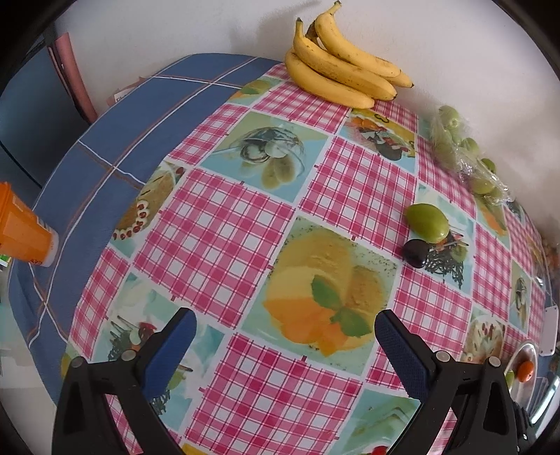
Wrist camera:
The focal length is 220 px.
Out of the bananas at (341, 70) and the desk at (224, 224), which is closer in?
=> The desk
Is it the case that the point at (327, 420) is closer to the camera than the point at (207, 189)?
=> Yep
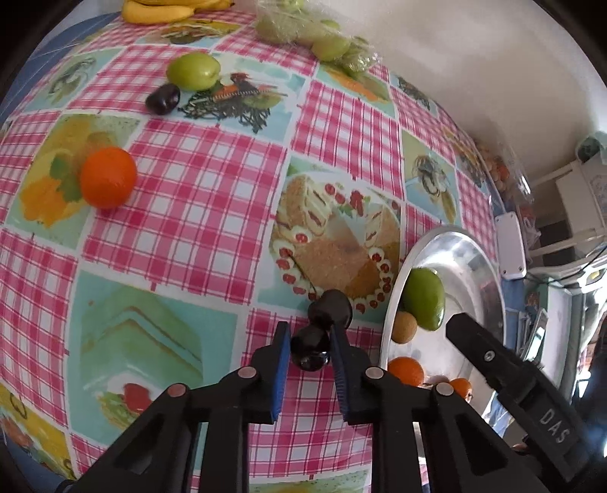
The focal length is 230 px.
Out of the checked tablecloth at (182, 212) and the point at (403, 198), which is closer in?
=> The checked tablecloth at (182, 212)
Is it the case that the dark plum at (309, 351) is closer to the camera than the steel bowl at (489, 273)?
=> Yep
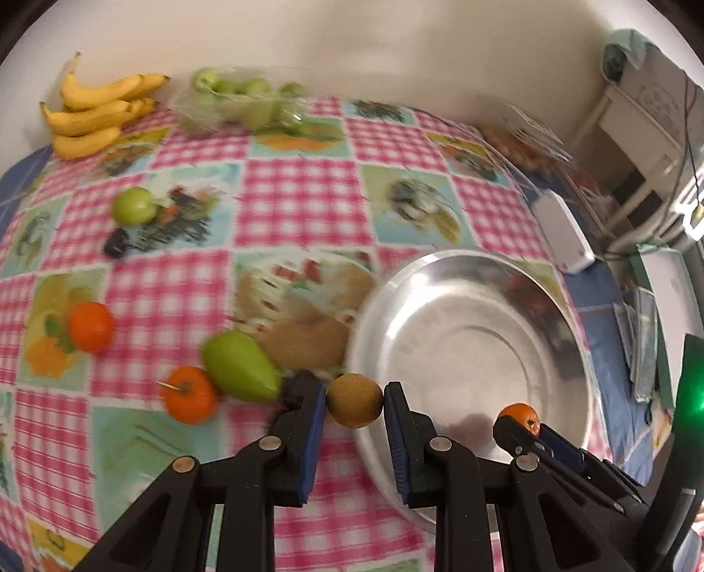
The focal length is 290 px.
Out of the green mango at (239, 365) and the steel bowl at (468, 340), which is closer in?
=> The green mango
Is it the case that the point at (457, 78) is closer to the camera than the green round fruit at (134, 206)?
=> Nope
